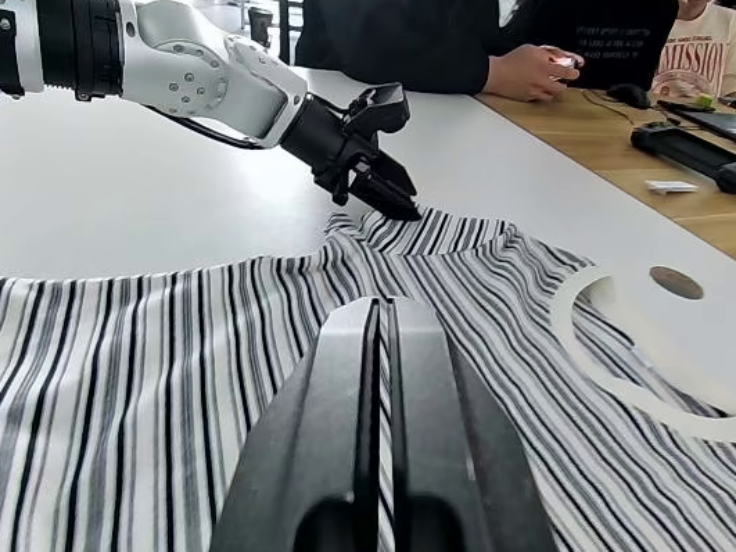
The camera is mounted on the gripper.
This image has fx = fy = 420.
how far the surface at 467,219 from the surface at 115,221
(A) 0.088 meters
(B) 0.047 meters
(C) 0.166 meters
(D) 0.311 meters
(D)
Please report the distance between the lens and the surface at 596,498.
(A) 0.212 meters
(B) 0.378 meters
(A)
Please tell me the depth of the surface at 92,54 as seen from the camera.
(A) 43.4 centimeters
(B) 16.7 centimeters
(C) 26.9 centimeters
(C)
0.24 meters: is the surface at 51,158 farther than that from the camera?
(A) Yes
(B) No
(A)
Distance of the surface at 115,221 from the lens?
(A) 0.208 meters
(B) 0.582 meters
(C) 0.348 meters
(C)
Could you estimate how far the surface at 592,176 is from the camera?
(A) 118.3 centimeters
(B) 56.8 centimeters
(B)
